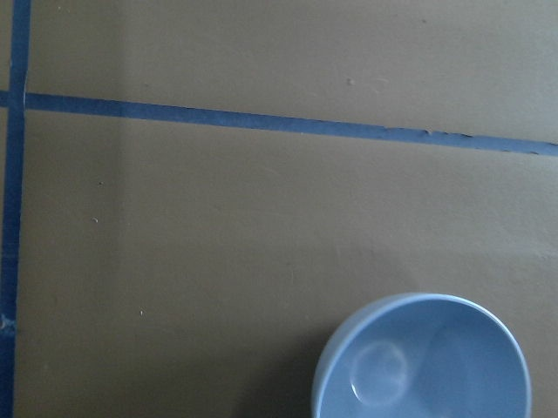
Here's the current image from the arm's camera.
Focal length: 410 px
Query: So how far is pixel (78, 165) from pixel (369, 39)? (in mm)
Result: Roughly 207 millimeters.
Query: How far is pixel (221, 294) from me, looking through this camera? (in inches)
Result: Roughly 10.4 inches.
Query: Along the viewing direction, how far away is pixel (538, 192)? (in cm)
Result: Roughly 30.6 centimeters.
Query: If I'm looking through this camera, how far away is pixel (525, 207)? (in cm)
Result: Roughly 30.4 centimeters.
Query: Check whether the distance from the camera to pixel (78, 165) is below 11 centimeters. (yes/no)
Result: No.
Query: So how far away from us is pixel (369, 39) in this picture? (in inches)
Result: Roughly 11.0 inches.
